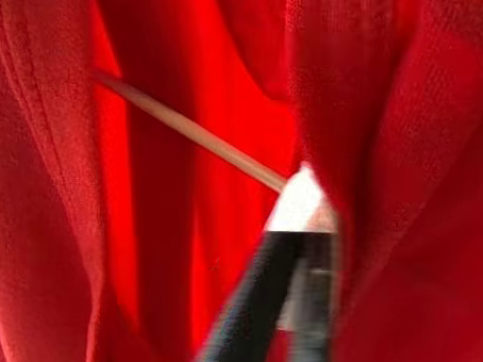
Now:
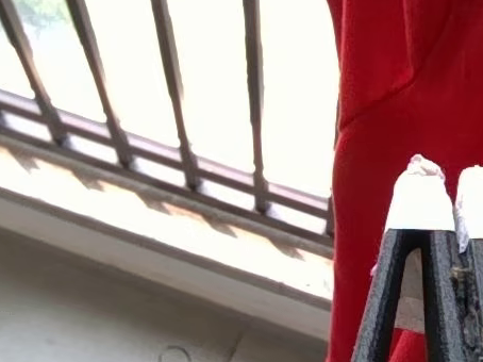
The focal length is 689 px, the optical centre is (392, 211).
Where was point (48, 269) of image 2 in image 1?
out of view
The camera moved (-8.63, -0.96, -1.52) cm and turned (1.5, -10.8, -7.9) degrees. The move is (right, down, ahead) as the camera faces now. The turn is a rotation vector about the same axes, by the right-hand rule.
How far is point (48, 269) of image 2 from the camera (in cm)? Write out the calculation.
Match in image 1: out of view, so can't triangulate
Depth ≈ 141.1 cm
